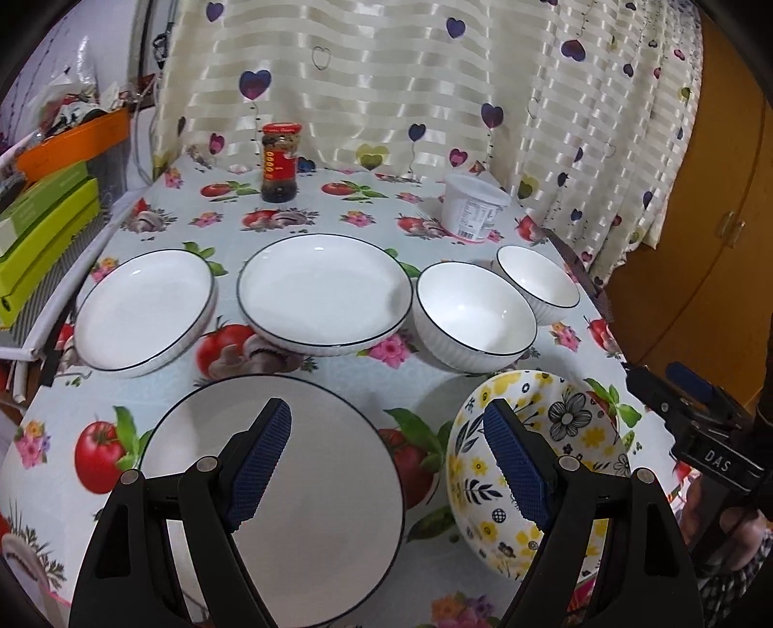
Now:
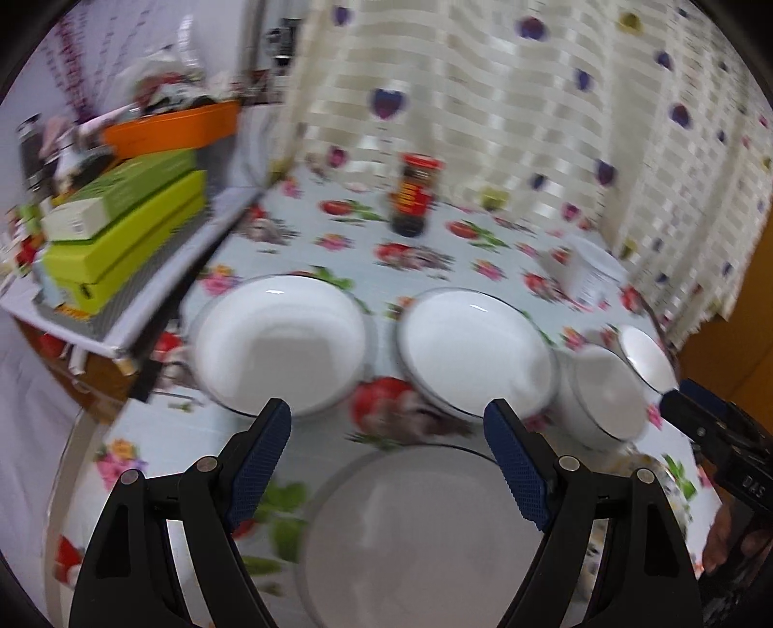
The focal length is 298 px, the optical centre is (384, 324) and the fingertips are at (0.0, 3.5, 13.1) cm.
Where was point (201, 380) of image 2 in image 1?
[84, 355]
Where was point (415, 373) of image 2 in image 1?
[253, 317]
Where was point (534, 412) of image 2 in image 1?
[385, 337]
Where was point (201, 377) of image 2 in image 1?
[83, 352]
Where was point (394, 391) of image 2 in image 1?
[238, 336]
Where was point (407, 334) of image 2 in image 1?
[248, 283]
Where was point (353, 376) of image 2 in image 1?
[199, 327]
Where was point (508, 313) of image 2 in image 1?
[363, 249]
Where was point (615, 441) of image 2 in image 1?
[490, 356]
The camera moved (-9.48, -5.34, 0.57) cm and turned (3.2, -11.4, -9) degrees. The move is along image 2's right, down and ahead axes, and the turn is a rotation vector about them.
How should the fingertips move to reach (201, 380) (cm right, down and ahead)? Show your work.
Match in image 1: (84, 355)
Lens distortion: too large to triangulate
Estimated depth ~ 21.9 cm
Right of the camera ~ -15.8 cm
Down from the camera ~ 4.9 cm
Offset = (right, down, depth) - fingertips = (-15.8, 4.9, 21.9) - (0.0, 3.5, 13.1) = (-15.8, 1.4, 8.8) cm
Is that point where the fingertips would close? no
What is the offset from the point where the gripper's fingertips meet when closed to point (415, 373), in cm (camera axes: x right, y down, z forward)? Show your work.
Match in image 1: (253, 317)
Lens distortion: too large to triangulate
Estimated depth ~ 26.1 cm
Right of the camera = (x - centre x) * depth / focal length = (415 - 384) * 26.1 / 298 = 2.7 cm
Down from the camera = (y - centre y) * depth / focal length = (373 - 324) * 26.1 / 298 = 4.3 cm
Offset = (right, down, depth) - fingertips = (2.7, 4.3, 26.1) - (0.0, 3.5, 13.1) = (2.7, 0.8, 13.0) cm
Is that point where the fingertips would close? no
